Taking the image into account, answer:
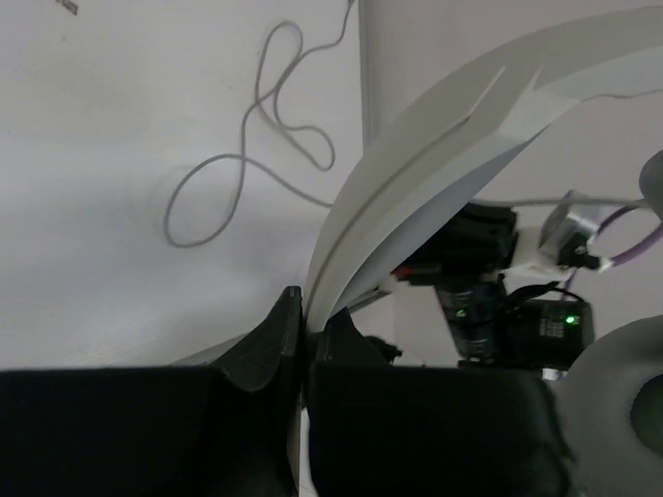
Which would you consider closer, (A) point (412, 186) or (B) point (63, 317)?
(A) point (412, 186)

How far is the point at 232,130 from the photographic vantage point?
1.813ft

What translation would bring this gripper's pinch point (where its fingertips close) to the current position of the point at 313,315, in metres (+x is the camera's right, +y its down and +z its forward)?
(0.001, 0.000, -0.043)

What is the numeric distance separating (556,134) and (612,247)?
0.221 meters

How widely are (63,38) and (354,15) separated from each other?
57.5 centimetres

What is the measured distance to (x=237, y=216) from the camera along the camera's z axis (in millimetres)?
566

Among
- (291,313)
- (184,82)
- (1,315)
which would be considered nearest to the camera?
(291,313)

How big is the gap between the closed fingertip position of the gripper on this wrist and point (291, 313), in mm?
34

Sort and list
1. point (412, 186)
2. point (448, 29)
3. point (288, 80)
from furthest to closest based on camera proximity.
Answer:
1. point (448, 29)
2. point (288, 80)
3. point (412, 186)

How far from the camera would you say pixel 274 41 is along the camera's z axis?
610mm

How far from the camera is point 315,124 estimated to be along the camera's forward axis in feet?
2.308

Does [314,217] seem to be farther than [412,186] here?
Yes

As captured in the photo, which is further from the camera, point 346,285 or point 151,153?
point 151,153

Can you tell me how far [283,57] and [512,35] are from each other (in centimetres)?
43.2

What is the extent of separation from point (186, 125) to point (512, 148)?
1.593 feet

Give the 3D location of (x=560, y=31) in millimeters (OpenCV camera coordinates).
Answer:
(46, -44, 80)

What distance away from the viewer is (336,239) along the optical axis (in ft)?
0.310

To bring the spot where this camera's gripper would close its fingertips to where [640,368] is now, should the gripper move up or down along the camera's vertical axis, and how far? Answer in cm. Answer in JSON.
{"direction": "down", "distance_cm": 2.9}

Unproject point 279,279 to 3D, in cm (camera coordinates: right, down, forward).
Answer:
(-8.3, 4.2, 64.4)

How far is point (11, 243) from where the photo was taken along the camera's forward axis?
1.152 ft

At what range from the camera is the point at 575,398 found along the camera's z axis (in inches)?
6.48

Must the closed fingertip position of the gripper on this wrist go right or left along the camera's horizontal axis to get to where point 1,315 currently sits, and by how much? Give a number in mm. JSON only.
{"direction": "left", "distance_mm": 279}

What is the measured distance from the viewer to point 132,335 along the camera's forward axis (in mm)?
446

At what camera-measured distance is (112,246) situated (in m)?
0.424

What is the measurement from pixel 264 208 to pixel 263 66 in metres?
0.207

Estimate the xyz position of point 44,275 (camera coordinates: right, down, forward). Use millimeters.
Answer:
(-266, 22, 372)

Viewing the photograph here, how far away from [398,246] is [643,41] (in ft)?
0.208
